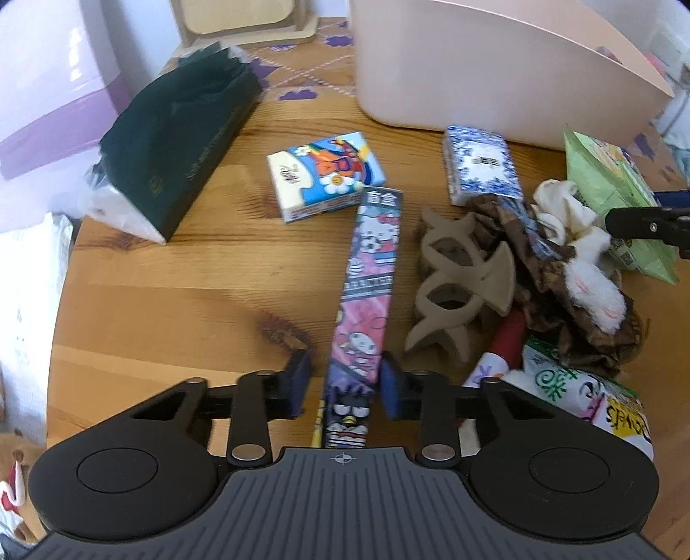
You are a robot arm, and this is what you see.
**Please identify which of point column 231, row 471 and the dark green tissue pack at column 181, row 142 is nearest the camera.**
Point column 231, row 471, it seems.

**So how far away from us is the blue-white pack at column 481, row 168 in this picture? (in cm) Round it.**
Close to 20 centimeters.

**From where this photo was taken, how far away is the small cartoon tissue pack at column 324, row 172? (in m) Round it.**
It's about 0.19 meters away.

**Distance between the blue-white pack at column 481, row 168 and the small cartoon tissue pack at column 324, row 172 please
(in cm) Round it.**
Approximately 11 centimeters.

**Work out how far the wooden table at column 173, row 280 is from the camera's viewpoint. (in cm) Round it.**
It's roughly 18 centimeters from the lens.

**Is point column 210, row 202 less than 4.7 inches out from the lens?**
no

